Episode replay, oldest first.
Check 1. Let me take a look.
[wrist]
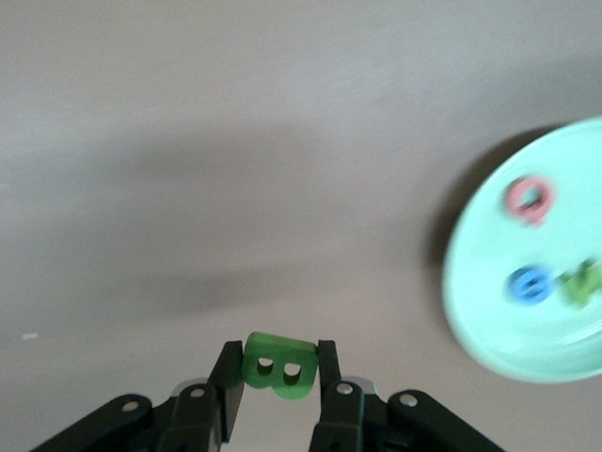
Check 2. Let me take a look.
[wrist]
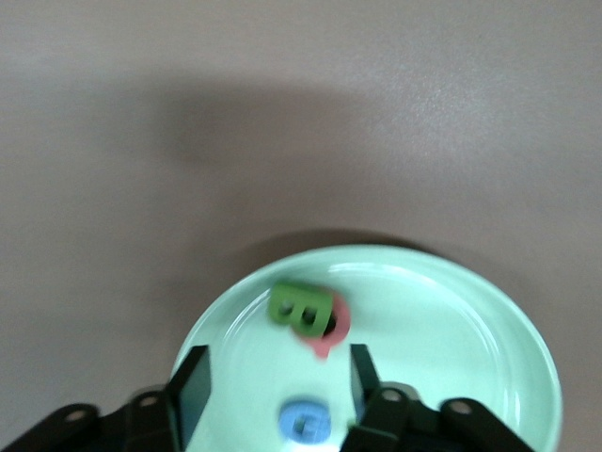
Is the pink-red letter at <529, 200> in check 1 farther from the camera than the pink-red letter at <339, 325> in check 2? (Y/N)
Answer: Y
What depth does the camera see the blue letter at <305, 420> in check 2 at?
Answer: 0.214 m
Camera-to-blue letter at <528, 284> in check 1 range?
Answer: 0.279 m
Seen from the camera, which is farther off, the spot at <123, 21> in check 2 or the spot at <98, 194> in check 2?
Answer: the spot at <98, 194> in check 2
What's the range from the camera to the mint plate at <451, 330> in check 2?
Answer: 0.195 m
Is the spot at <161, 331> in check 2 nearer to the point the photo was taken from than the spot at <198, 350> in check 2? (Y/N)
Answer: N
